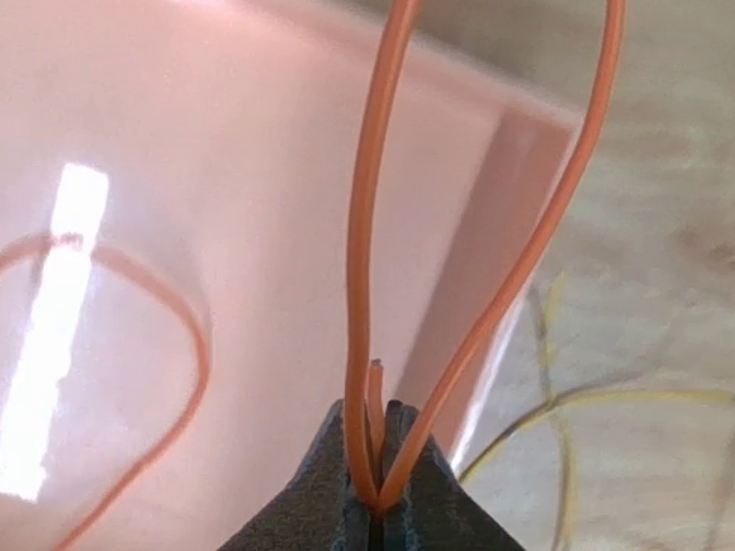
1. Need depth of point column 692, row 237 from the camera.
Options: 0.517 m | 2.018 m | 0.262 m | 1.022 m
0.262 m
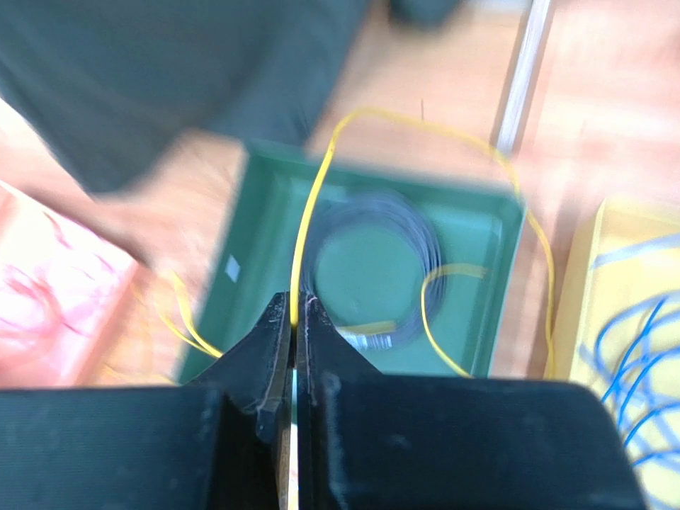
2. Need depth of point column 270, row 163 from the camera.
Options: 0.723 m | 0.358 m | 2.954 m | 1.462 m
0.358 m
